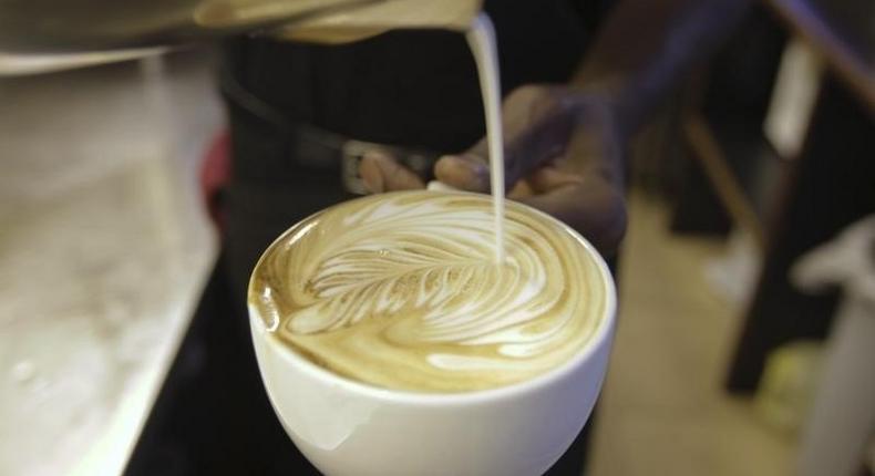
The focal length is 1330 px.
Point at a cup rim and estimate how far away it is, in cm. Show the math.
Pixel: (456, 396)
Opposite edges: (254, 337), (613, 327)
Span in the image = √((613 − 254)² + (337 − 327)²) = 359 px
Actual span ≈ 10.5 cm
Distance from the camera = focal length × actual span ÷ span in the image = 1330 × 10.5 ÷ 359 = 38.9 cm
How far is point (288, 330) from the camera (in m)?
0.409
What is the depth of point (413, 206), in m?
0.471
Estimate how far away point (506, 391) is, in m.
0.386
